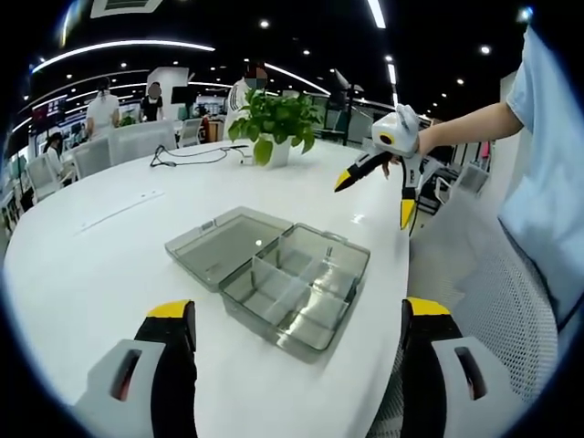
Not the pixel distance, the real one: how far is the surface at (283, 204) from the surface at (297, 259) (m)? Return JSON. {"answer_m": 0.184}
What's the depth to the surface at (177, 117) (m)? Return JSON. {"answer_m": 2.796}
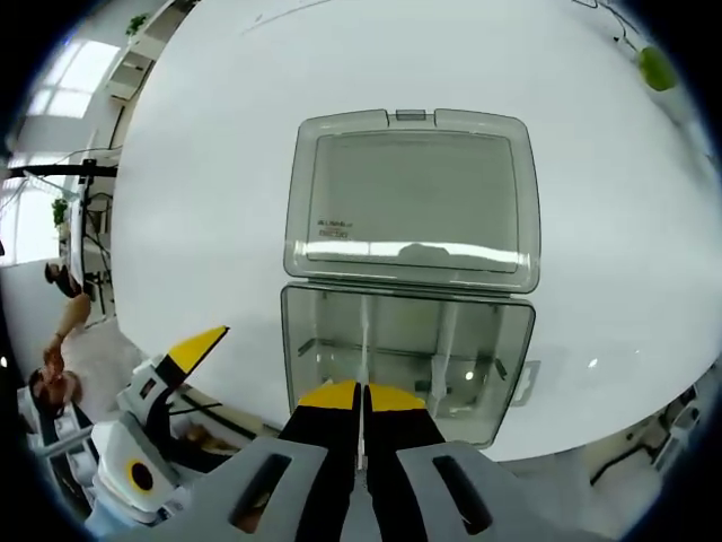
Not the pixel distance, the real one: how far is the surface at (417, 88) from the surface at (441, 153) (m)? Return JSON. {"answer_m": 0.078}
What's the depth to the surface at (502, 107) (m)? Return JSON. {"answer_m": 0.135}
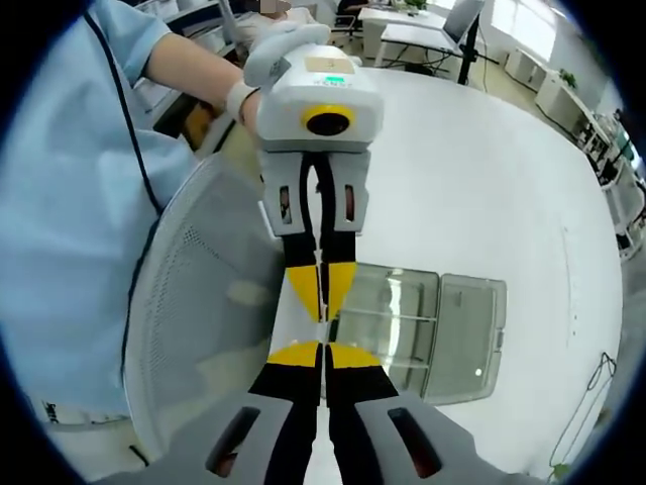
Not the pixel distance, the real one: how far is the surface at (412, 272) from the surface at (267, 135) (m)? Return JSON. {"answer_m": 0.199}
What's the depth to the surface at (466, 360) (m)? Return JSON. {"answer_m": 0.196}
